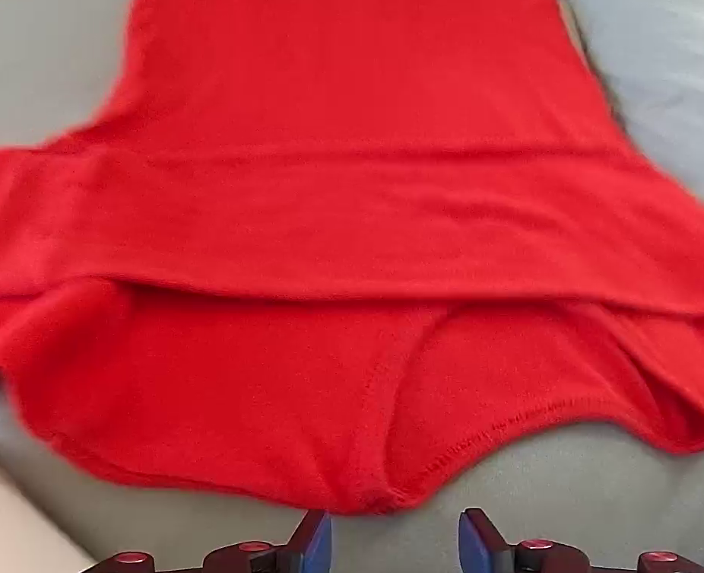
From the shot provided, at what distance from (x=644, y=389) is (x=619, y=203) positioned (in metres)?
0.128

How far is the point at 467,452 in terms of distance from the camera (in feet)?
0.656

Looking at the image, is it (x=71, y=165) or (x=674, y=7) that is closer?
(x=71, y=165)

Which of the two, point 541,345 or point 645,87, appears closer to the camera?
point 541,345

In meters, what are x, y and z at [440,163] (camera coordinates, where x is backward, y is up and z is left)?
(-0.301, 0.068, -0.047)

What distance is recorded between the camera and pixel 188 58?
0.330 meters

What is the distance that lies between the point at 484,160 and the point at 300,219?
12.2 centimetres

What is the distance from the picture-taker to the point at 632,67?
45.7 centimetres

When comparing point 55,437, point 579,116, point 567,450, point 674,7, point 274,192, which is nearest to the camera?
point 55,437

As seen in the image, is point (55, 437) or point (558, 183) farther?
point (558, 183)

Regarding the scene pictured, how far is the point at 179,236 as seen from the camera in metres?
0.222

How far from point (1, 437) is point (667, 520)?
10.89 inches

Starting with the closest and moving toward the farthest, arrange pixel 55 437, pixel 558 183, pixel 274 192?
pixel 55 437
pixel 274 192
pixel 558 183

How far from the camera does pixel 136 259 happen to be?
0.204m

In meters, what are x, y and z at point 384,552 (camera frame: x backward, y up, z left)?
(-0.180, -0.091, -0.010)

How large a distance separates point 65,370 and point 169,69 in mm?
220

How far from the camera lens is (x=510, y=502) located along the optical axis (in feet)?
0.651

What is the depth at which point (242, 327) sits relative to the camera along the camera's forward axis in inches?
8.08

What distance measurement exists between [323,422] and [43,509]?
4.07 inches

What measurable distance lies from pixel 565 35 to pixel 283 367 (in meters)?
0.444

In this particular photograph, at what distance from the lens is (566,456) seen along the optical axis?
0.698ft

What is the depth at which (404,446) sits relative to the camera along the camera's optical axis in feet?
0.643

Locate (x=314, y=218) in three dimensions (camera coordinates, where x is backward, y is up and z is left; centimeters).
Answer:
(-25.1, 3.0, 1.7)
